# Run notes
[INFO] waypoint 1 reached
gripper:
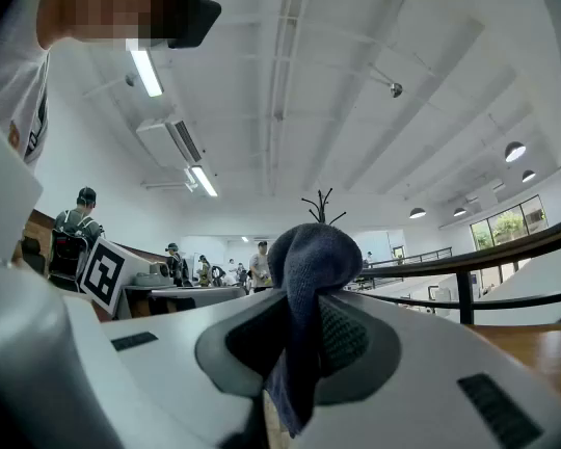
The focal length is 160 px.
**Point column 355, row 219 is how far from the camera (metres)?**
5.55

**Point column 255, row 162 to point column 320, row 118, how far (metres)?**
2.16

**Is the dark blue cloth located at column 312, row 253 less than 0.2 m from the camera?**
Yes

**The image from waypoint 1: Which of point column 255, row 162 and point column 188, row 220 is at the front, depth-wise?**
point column 255, row 162

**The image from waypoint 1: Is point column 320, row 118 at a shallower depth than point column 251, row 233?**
Yes

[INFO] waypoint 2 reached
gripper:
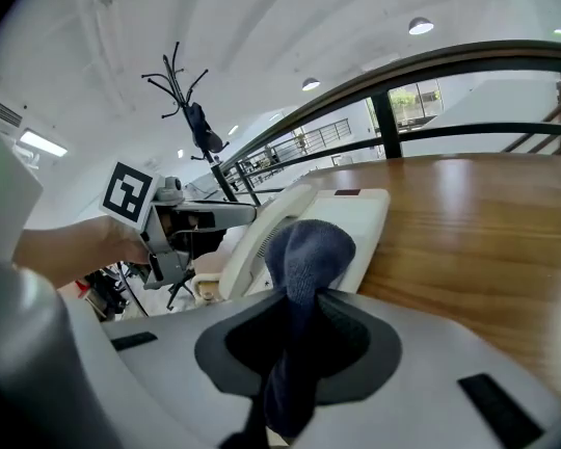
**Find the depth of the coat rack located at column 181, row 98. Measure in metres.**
0.70

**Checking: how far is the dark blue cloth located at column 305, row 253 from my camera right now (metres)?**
0.10

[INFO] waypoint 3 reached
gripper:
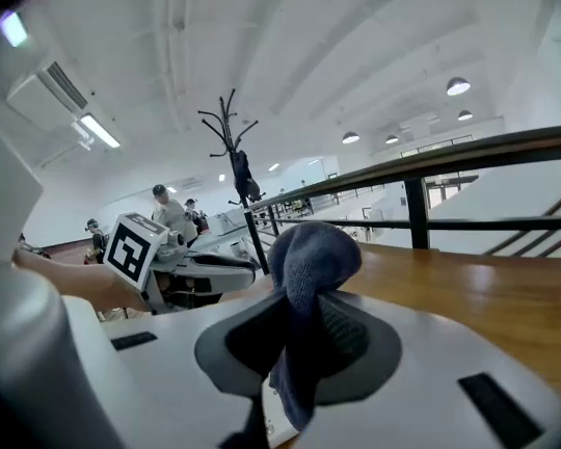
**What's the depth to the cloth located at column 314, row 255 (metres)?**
0.10

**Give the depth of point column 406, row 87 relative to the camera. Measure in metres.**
2.89

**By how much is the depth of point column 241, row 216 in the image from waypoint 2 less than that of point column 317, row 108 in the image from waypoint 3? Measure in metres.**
4.39

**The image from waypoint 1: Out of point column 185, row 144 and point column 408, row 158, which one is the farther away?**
point column 408, row 158

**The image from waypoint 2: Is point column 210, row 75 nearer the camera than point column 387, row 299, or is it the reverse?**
point column 387, row 299

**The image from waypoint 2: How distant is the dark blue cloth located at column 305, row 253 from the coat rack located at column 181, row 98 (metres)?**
1.14

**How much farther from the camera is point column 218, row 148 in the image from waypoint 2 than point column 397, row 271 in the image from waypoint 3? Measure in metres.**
0.55

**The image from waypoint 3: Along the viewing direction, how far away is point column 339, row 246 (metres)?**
0.10

